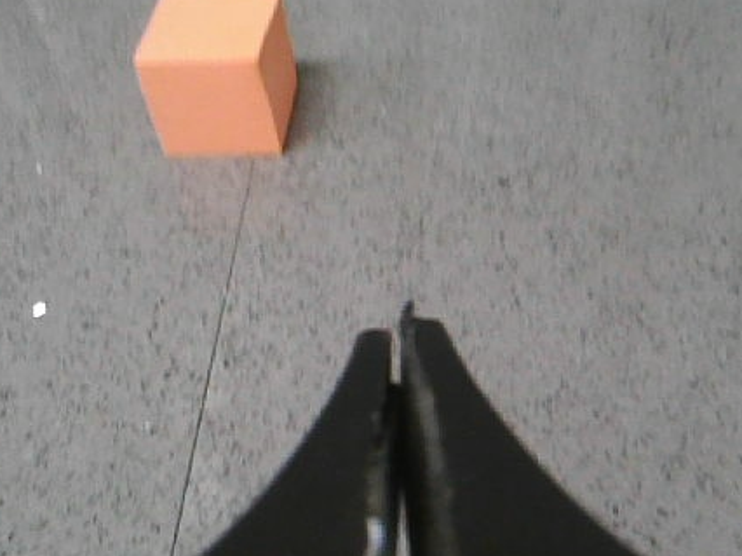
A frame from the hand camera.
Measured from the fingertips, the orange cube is 300mm away.
